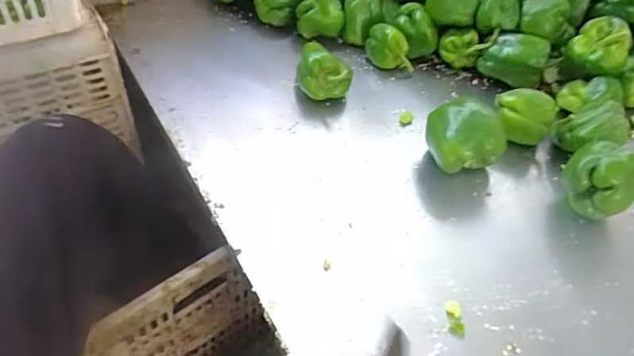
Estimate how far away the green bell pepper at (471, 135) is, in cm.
65.7
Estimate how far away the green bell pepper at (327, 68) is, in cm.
78.7
